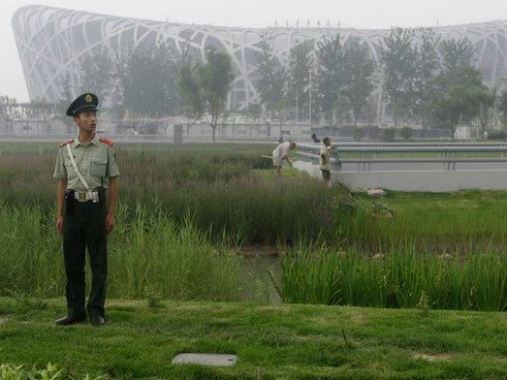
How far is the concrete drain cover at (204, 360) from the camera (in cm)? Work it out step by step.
Edge pixels: (172, 358), (237, 360)
Actual size ≈ 36.4 cm
Size in the image = sqrt((237 - 172)^2 + (360 - 358)^2) = 65 px
Focal length ≈ 830 px
Depth = focal length * actual size / size in the image = 830 * 36.4 / 65 = 464.8 cm
